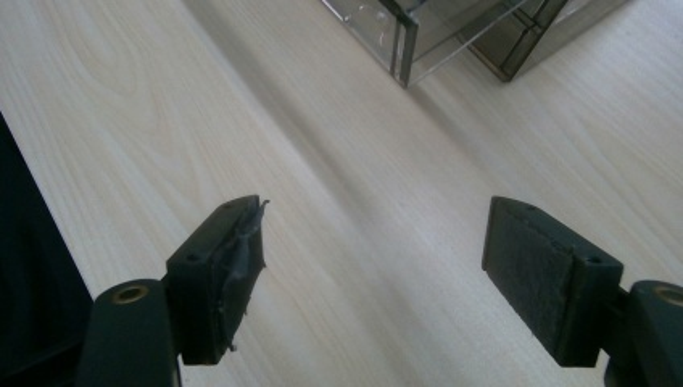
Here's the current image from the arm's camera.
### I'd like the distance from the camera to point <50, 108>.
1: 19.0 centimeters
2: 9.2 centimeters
1

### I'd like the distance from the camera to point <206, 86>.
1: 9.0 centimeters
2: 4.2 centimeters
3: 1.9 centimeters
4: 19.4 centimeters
4

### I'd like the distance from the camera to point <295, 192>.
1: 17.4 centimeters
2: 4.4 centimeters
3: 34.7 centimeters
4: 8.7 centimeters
1

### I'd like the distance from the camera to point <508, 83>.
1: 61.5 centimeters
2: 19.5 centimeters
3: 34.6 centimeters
2

